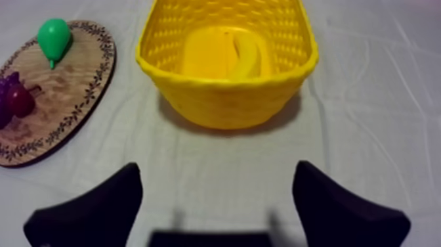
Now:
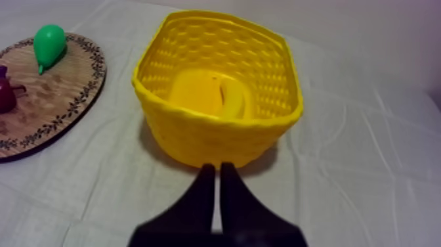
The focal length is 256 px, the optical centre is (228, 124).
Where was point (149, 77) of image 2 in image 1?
[155, 48]
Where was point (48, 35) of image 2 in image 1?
[51, 30]
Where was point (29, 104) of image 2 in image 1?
[47, 101]
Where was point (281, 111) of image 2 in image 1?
[298, 58]
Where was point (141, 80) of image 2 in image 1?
[146, 55]
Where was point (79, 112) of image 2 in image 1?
[95, 96]
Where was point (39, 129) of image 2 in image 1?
[61, 123]
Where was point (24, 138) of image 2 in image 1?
[48, 135]
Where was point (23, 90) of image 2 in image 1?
[39, 89]
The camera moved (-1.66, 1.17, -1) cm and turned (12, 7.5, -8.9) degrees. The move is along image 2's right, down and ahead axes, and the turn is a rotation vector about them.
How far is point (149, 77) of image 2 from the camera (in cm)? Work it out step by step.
Match in image 1: (155, 48)
Lens distortion: too large to triangulate
Estimated depth: about 28.8 cm
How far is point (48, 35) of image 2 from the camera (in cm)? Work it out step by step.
Match in image 1: (51, 30)
Lens distortion: too large to triangulate
Estimated depth: about 33.6 cm
